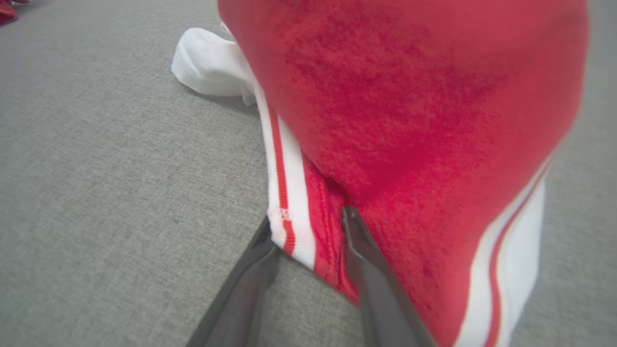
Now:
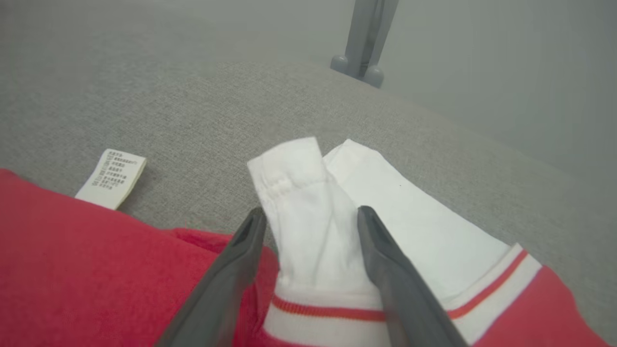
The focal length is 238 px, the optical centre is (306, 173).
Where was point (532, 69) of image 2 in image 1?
out of view
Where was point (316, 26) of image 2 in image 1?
out of view
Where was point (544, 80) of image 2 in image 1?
out of view
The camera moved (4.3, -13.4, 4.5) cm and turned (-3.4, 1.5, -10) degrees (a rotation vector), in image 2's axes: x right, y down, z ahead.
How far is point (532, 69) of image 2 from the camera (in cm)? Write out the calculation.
Match in image 1: out of view, so can't triangulate
Estimated depth ≈ 33.8 cm
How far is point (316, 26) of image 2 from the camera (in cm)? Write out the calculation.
Match in image 1: out of view, so can't triangulate
Estimated depth ≈ 46.6 cm
